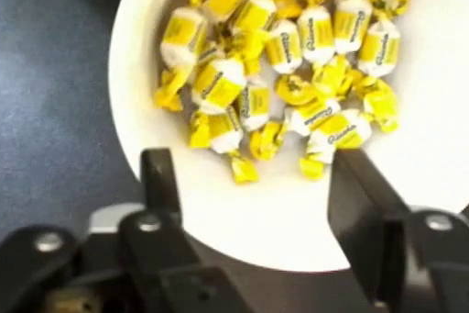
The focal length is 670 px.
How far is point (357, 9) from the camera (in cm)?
29.5
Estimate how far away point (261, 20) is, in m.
0.293
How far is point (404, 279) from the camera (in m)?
0.123
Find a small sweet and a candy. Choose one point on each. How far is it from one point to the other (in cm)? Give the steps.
Small sweet: pixel (383, 36), depth ≈ 29.8 cm
Candy: pixel (354, 8), depth ≈ 29.5 cm
Offset in the image plane ≈ 1.8 cm
Depth offset = 29.8 − 29.5 = 0.3 cm
Distance = √(offset in the image plane² + depth offset²) = √(1.8² + 0.3²) = 1.8 cm
